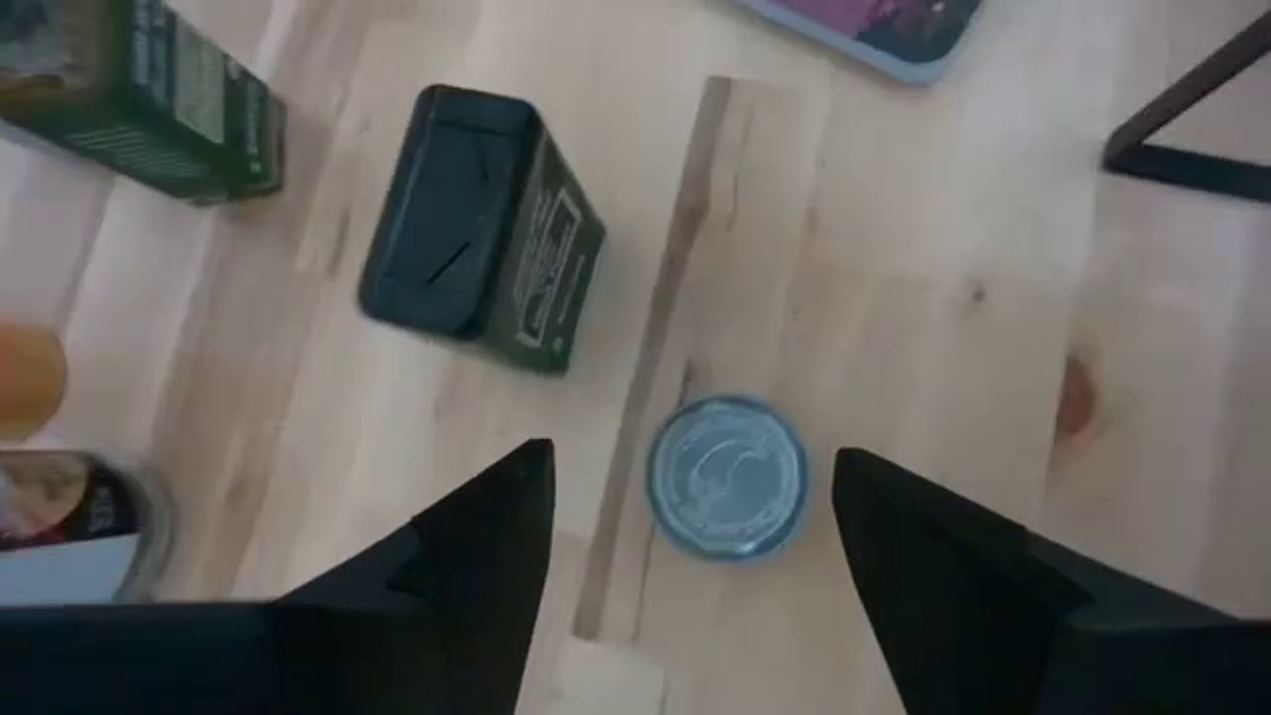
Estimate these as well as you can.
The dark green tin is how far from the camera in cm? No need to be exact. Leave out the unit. 14
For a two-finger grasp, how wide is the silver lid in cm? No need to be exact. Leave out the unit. 5
